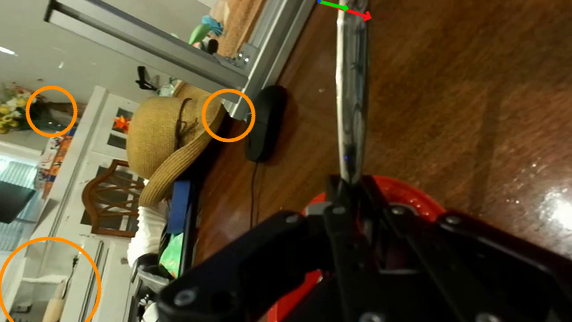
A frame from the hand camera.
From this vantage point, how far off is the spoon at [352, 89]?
5.5 in.

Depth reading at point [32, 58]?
73.9 in.

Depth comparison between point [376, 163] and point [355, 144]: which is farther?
Point [376, 163].

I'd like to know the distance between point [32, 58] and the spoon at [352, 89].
92.7 in.

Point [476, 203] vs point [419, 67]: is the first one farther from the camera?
No.

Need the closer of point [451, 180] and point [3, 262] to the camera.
Point [451, 180].

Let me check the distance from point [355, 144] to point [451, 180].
3.4 in.

